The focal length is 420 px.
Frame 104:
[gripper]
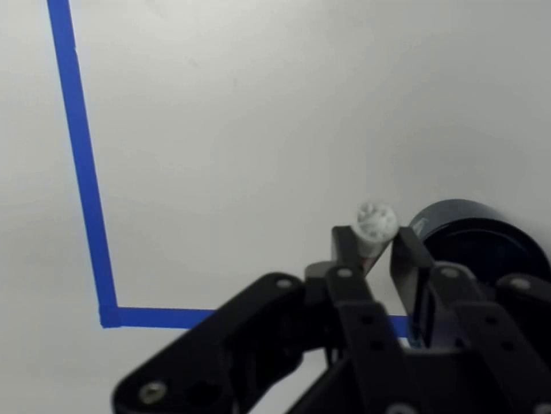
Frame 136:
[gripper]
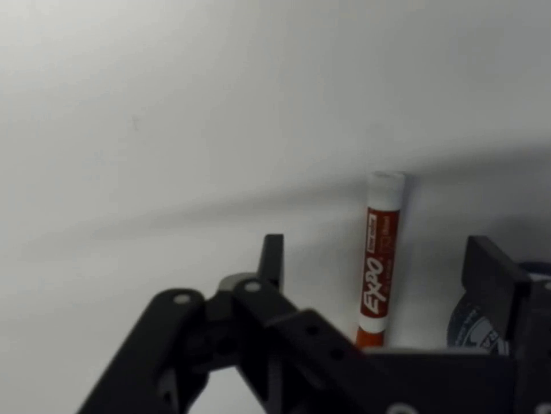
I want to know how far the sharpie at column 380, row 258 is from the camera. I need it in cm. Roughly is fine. 23
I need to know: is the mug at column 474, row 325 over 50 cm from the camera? no
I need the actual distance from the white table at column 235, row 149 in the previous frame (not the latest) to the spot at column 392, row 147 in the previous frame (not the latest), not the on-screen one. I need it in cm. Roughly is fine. 15
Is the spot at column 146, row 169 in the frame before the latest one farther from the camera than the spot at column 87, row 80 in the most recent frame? yes
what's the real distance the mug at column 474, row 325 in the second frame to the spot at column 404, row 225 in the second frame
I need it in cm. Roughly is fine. 6
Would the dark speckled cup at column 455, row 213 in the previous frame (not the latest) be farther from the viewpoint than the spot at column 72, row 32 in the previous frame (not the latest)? no
